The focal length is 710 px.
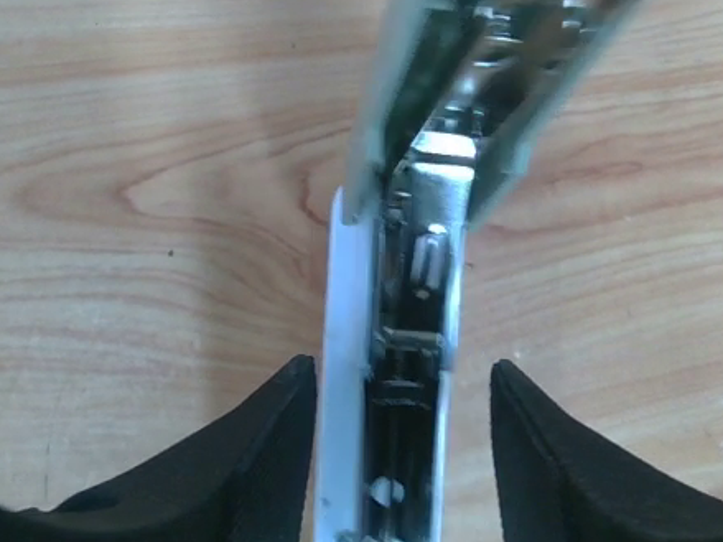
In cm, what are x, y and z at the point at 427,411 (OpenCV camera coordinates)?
(1.3, 2.8, 14.3)

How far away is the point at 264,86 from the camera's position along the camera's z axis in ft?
0.547

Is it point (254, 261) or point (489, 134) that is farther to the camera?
point (254, 261)

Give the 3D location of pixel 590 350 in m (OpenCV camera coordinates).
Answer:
(0.060, 0.021, 0.182)

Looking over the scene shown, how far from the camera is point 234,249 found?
0.167 m

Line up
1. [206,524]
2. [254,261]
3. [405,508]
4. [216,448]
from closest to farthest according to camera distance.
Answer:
[206,524] → [216,448] → [405,508] → [254,261]

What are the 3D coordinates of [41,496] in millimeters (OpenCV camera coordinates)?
(-72, 51, 163)

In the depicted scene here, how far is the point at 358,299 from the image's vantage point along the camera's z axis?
0.469 ft

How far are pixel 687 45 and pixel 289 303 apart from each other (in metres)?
0.124

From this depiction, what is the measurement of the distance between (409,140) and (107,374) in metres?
0.091

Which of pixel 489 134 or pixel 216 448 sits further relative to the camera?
pixel 489 134

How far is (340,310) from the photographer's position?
146 mm

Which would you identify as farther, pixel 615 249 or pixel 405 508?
pixel 615 249

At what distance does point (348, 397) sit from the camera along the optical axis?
14.7cm

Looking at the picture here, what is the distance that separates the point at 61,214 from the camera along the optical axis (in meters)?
0.161

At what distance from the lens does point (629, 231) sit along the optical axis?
0.183 m

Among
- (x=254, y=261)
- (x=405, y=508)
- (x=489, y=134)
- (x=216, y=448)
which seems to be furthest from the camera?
(x=254, y=261)

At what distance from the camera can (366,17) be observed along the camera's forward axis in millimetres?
169

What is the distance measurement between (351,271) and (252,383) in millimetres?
44

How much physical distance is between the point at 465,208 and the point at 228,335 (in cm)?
6.8

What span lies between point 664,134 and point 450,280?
88mm

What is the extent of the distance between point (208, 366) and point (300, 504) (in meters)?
0.051

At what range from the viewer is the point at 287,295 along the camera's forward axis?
0.170 meters
